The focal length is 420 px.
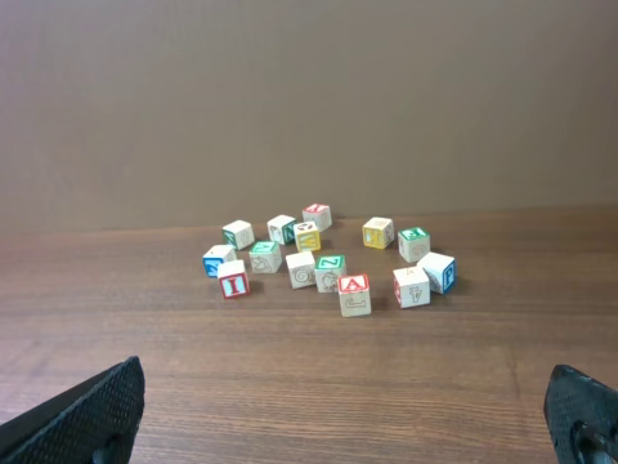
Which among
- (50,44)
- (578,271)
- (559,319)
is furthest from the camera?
(50,44)

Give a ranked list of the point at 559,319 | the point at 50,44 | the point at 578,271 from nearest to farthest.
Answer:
the point at 559,319 → the point at 578,271 → the point at 50,44

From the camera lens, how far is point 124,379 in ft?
0.299

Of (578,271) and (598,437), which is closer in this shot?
(598,437)

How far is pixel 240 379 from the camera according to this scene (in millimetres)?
368

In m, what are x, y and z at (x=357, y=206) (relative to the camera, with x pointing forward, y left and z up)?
(0.633, -0.075, 0.038)

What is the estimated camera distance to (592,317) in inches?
14.10

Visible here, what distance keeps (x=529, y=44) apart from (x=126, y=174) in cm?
61.3

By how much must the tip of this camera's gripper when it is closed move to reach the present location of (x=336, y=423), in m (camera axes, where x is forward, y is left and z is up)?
(0.213, -0.013, -0.107)

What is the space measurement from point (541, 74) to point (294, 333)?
43.5 cm

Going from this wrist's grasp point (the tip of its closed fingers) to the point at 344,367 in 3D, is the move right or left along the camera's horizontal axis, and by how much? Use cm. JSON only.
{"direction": "right", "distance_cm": 2.3}

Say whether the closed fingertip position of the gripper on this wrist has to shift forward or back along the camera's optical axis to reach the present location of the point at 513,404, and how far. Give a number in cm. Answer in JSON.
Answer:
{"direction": "forward", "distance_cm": 19.9}

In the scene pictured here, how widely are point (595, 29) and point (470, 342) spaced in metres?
0.406

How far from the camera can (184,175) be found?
0.672m

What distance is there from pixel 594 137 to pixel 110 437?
0.620 m

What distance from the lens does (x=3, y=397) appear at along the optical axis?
0.399 meters

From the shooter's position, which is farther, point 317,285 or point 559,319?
point 317,285

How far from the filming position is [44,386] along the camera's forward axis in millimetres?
404

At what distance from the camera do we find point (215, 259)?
526mm

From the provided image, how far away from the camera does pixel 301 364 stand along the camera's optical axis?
372 mm

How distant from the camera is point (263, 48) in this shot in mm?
559

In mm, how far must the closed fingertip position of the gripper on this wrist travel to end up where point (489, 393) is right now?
263

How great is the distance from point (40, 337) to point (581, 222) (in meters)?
0.663

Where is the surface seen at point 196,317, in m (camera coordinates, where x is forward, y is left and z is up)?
(0.464, 0.121, -0.093)

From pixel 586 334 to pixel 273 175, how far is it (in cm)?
45.3

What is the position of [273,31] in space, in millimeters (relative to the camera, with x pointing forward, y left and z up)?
(546, 45, 260)
